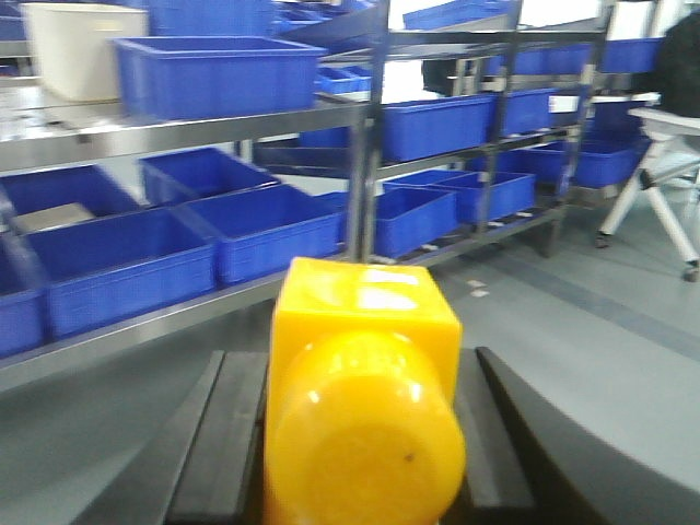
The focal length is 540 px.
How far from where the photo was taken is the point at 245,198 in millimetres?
1822

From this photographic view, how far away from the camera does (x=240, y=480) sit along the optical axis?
78 millimetres

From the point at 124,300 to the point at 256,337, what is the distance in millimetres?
696

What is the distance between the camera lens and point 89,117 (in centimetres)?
126.0

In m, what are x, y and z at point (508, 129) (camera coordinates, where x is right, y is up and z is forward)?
(0.654, 0.473, 2.218)

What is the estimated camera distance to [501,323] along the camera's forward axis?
7.157 ft

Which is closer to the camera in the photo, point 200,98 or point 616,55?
point 200,98

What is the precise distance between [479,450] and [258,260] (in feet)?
4.97

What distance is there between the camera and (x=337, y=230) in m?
1.75

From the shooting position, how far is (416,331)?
0.09 meters

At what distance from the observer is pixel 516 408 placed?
0.295 feet

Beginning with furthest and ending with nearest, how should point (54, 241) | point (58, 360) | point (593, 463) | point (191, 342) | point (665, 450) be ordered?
1. point (191, 342)
2. point (665, 450)
3. point (54, 241)
4. point (58, 360)
5. point (593, 463)

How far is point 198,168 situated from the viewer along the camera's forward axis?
2.17 m

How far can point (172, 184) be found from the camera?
181.8cm

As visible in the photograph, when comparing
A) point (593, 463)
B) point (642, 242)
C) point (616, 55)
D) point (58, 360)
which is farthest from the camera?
point (642, 242)

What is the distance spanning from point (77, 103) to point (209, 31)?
0.44m

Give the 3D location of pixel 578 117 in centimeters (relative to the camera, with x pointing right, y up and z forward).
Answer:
(105.0, 58.4, 248.3)

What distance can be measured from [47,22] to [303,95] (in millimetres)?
661

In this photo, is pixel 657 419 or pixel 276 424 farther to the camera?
pixel 657 419

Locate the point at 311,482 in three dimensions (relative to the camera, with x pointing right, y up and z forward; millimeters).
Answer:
(-5, -34, 79)

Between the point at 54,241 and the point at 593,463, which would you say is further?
the point at 54,241

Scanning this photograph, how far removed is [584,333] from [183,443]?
2293mm

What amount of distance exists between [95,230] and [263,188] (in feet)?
1.80
